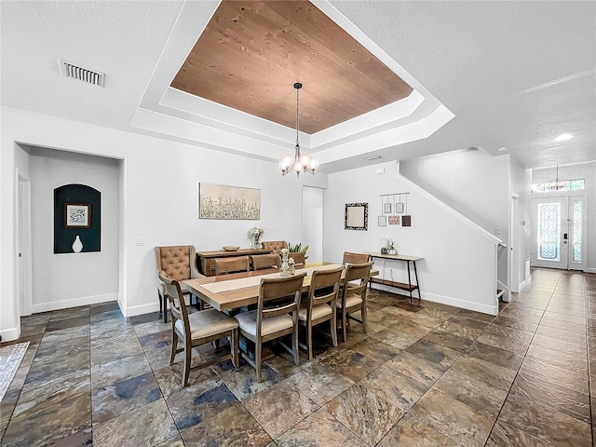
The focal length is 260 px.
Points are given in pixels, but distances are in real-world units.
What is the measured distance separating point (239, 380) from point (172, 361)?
77 cm

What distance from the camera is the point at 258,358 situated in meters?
2.32

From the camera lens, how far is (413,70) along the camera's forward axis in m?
2.34

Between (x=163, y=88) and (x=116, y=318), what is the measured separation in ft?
10.8

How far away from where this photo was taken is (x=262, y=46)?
2.68m

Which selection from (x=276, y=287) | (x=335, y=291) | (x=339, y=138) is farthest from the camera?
(x=339, y=138)

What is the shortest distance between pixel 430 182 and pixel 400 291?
2555mm

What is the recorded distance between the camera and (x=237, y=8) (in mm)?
2186

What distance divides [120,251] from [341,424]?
169 inches

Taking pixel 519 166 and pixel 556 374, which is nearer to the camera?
pixel 556 374

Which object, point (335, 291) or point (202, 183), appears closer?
point (335, 291)

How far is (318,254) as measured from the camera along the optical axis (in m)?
7.29

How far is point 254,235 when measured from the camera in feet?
17.2

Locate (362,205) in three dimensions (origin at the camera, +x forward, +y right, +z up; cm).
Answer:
(603, 151, 42)

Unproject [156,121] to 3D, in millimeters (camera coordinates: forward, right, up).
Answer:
(3957, -2156, 1558)

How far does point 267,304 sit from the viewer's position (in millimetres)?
2990

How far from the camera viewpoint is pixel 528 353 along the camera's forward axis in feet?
9.53

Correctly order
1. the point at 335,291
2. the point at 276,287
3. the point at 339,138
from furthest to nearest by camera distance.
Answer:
the point at 339,138 → the point at 335,291 → the point at 276,287

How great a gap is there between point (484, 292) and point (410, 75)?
366cm

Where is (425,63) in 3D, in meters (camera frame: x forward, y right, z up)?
(2.23, 1.09, 1.37)

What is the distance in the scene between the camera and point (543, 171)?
8.16 metres

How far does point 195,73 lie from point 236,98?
774mm

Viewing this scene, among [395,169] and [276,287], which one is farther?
[395,169]
